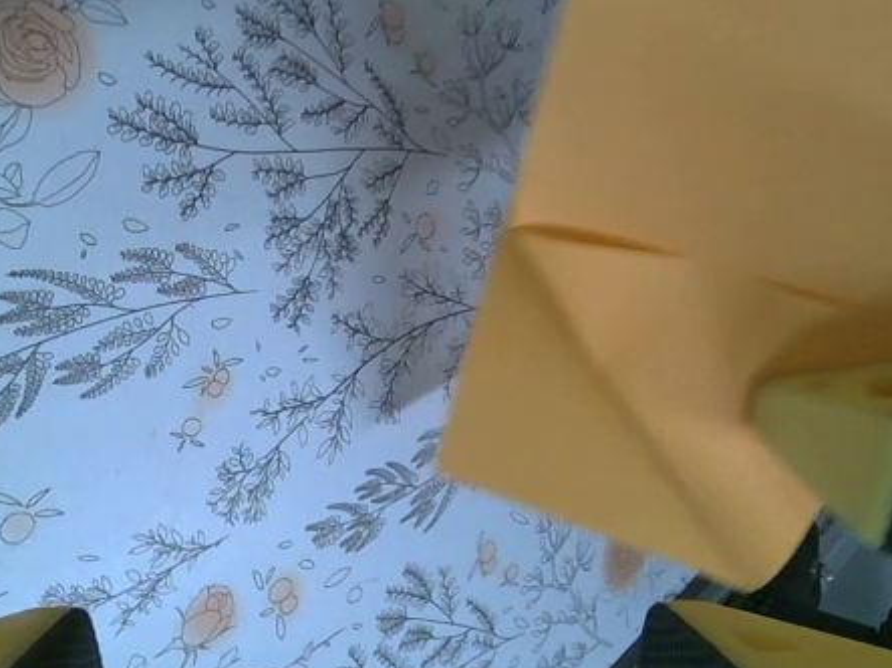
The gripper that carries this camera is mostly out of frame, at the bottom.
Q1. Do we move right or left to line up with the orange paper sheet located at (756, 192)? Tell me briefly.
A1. I'm going with right.

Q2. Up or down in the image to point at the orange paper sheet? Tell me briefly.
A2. Up, in its own frame.

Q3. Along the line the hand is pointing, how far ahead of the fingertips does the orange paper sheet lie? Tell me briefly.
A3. 0.10 meters along the approach axis.

